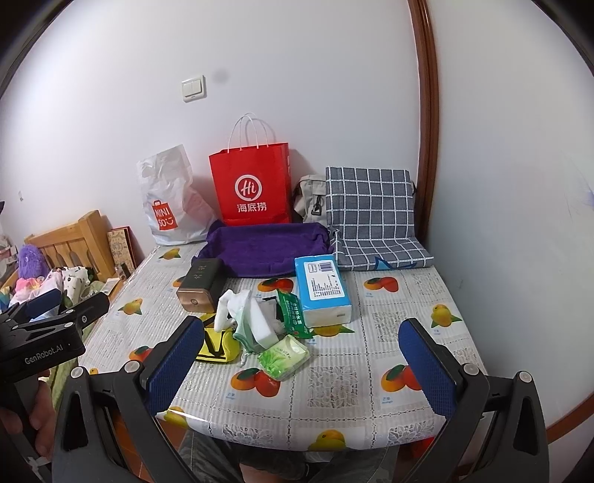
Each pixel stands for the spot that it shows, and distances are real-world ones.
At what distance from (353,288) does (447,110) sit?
2.112 feet

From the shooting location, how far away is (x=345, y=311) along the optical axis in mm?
403

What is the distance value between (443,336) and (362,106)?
708mm

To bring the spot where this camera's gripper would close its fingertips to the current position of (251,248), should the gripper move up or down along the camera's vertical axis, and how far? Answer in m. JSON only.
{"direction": "up", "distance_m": 0.049}

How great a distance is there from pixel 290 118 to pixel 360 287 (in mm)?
569

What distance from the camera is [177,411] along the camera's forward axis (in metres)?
0.265

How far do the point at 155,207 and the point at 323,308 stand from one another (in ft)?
1.952

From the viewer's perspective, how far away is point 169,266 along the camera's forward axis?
61.2 cm

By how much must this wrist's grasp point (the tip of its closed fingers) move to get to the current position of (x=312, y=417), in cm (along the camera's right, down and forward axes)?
(1.5, 20.5, 14.3)

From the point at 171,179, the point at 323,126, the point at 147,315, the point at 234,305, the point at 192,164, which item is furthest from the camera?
the point at 192,164

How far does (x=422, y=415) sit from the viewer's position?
24.6cm

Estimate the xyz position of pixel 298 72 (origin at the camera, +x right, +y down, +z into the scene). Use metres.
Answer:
(-0.011, -0.584, 0.572)

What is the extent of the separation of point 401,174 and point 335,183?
21.5 cm

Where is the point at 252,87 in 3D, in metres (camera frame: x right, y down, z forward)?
(-0.161, -0.541, 0.597)

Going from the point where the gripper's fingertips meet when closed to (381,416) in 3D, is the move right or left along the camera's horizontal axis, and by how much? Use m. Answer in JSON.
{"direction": "right", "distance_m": 0.117}

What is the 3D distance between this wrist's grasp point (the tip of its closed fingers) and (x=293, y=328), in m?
0.291

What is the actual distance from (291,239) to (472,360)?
1.872ft

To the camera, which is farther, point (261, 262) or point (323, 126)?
point (323, 126)

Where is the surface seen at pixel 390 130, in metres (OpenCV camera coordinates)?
(0.308, -0.422, 0.671)

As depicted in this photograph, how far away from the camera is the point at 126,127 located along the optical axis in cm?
61.9

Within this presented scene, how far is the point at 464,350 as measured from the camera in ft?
1.068

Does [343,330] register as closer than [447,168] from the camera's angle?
Yes

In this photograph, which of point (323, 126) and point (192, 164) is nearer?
point (323, 126)

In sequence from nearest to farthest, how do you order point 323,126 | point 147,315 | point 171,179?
1. point 147,315
2. point 171,179
3. point 323,126

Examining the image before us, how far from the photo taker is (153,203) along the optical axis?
59.8cm

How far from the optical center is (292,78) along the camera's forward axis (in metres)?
0.584

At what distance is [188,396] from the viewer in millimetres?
291
